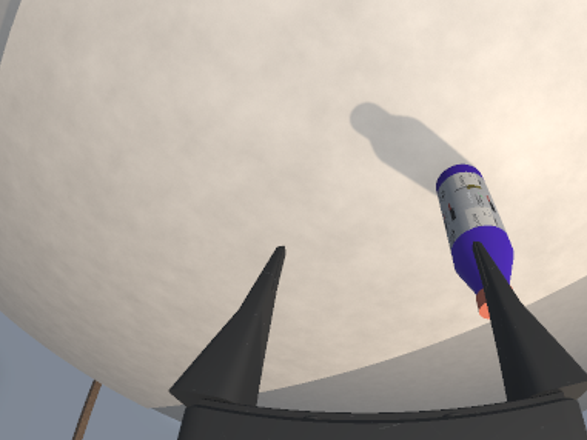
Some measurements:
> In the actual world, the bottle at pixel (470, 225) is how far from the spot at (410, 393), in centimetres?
~238.5 centimeters
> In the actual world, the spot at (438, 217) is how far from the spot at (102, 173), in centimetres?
~42.7 centimeters
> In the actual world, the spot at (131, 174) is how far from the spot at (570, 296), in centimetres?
~184.0 centimeters
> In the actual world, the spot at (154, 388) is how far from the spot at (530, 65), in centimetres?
~124.5 centimeters
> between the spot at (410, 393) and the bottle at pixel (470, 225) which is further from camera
the spot at (410, 393)
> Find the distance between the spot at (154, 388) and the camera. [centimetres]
~101.2 centimeters
